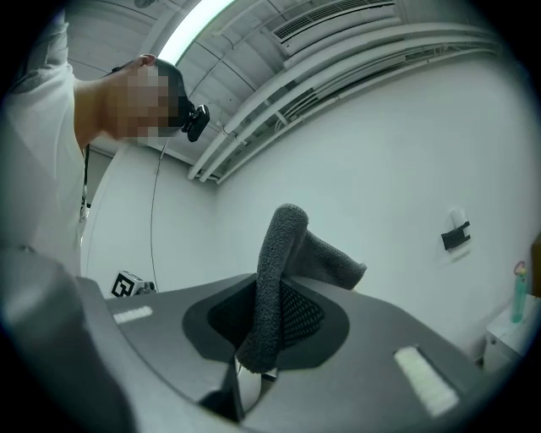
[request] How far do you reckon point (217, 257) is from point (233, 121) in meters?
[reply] Around 1.625 metres.
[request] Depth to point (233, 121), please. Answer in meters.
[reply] 1.079 metres from the camera.
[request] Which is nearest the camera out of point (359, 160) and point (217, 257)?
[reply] Looks like point (359, 160).
